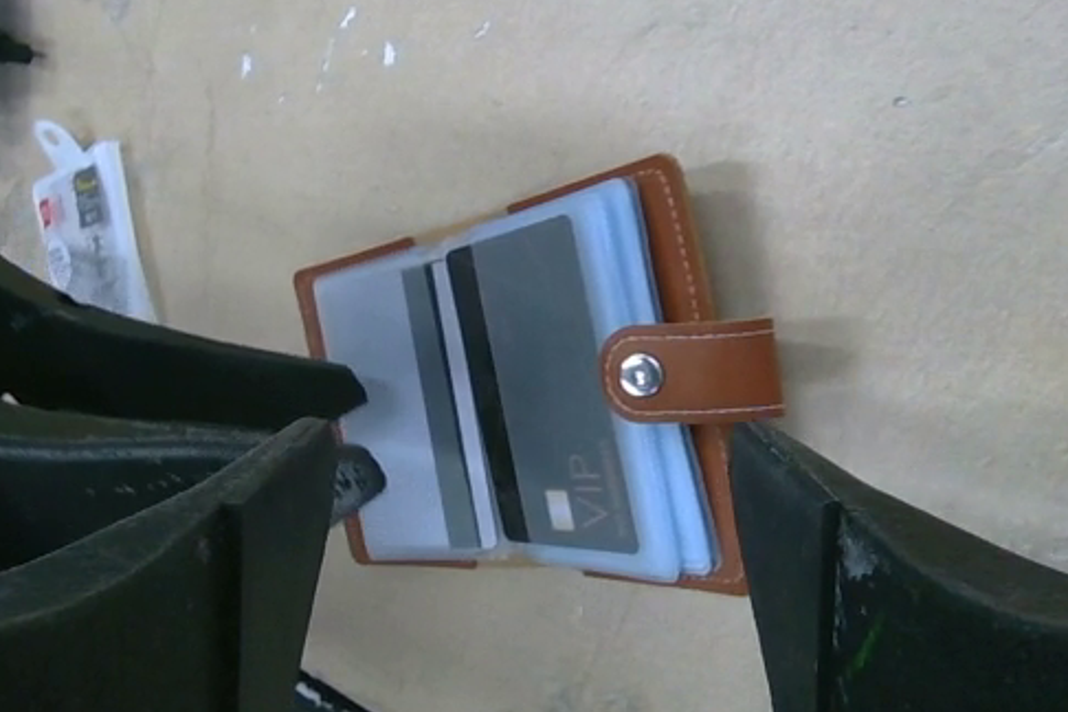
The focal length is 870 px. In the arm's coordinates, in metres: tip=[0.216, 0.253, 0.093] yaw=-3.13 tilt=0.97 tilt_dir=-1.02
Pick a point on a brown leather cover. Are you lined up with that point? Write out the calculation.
Brown leather cover: at (715, 365)
Where the gripper would land if lowered straight down: (659, 400)
Error right in the picture ≈ 0.010 m
Error up in the picture ≈ 0.008 m
Picture right, in the arm's axes = (cos(yaw), sin(yaw)) = (cos(-3.13), sin(-3.13)) = (-1.000, -0.012)
Picture up, in the arm's axes = (-sin(yaw), cos(yaw)) = (0.012, -1.000)
Move = error right · picture right + error up · picture up = 0.010 · (-1.000, -0.012) + 0.008 · (0.012, -1.000) = (-0.010, -0.008) m
New position = tip + move = (0.216, 0.253) + (-0.010, -0.008) = (0.206, 0.245) m
Length of the move = √((-0.010)² + (-0.008)²) = 0.013 m
Lined up (within 0.02 m)? 0.013 < 0.02, so yes
